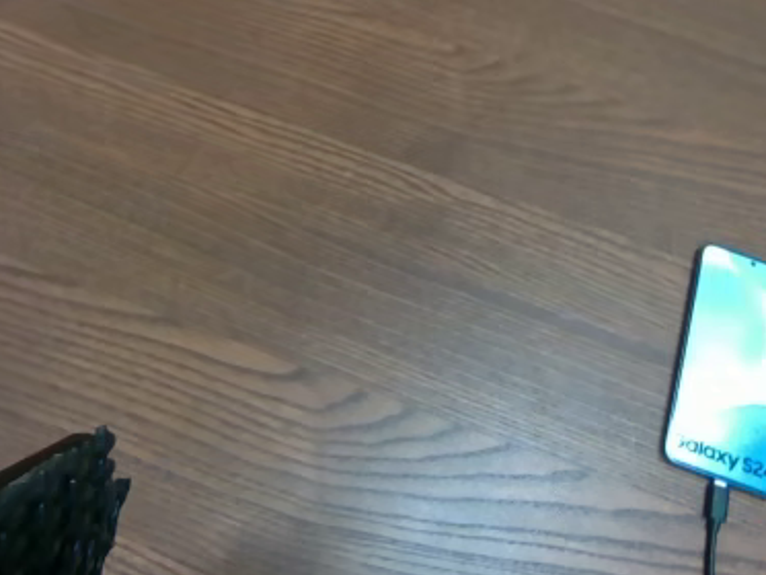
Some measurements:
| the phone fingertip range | 386 mm |
